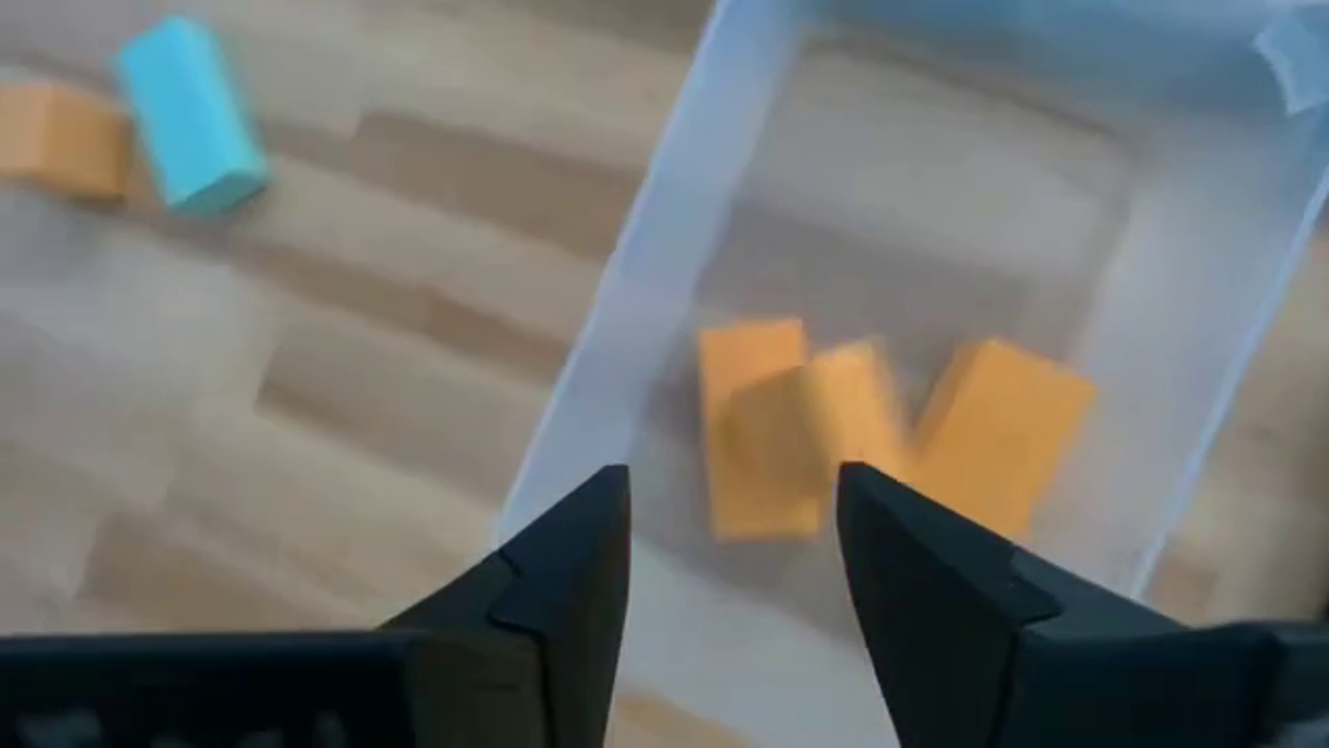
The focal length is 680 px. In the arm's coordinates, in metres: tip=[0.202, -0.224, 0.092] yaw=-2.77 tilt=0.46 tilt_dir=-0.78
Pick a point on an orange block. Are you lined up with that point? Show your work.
Orange block: at (67, 134)
Going straight down, the gripper lands at: (770, 459)
Offset right in the picture ≈ -0.239 m
Offset up in the picture ≈ 0.107 m
Picture right, in the arm's axes = (cos(yaw), sin(yaw)) = (cos(-2.77), sin(-2.77)) = (-0.932, -0.363)
Picture up, in the arm's axes = (-sin(yaw), cos(yaw)) = (0.363, -0.932)
Move = offset right * picture right + offset up * picture up = -0.239 * (-0.932, -0.363) + 0.107 * (0.363, -0.932) = (0.262, -0.013) m
Goal = tip + move = (0.202, -0.224) + (0.262, -0.013) = (0.464, -0.237) m
Length of the move = sqrt(0.262^2 + (-0.013)^2) = 0.262 m
Lined up (within 0.02 m)? 0.262 >= 0.02, so no
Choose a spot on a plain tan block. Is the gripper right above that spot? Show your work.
Plain tan block: at (763, 508)
Going straight down, the gripper lands at: (770, 459)
Offset right in the picture ≈ -0.002 m
Offset up in the picture ≈ -0.014 m
Picture right, in the arm's axes = (cos(yaw), sin(yaw)) = (cos(-2.77), sin(-2.77)) = (-0.932, -0.363)
Picture up, in the arm's axes = (-sin(yaw), cos(yaw)) = (0.363, -0.932)
Move = offset right * picture right + offset up * picture up = -0.002 * (-0.932, -0.363) + (-0.014) * (0.363, -0.932) = (-0.003, 0.014) m
Goal = tip + move = (0.202, -0.224) + (-0.003, 0.014) = (0.199, -0.210) m
Length of the move = sqrt((-0.003)^2 + 0.014^2) = 0.014 m
Lined up (within 0.02 m)? 0.014 < 0.02, so yes
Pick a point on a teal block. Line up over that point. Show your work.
Teal block: at (187, 102)
Going straight down, the gripper lands at: (770, 459)
Offset right in the picture ≈ -0.199 m
Offset up in the picture ≈ 0.118 m
Picture right, in the arm's axes = (cos(yaw), sin(yaw)) = (cos(-2.77), sin(-2.77)) = (-0.932, -0.363)
Picture up, in the arm's axes = (-sin(yaw), cos(yaw)) = (0.363, -0.932)
Move = offset right * picture right + offset up * picture up = -0.199 * (-0.932, -0.363) + 0.118 * (0.363, -0.932) = (0.228, -0.038) m
Goal = tip + move = (0.202, -0.224) + (0.228, -0.038) = (0.430, -0.262) m
Length of the move = sqrt(0.228^2 + (-0.038)^2) = 0.231 m
Lined up to begin with (within 0.02 m)? 0.231 >= 0.02, so no
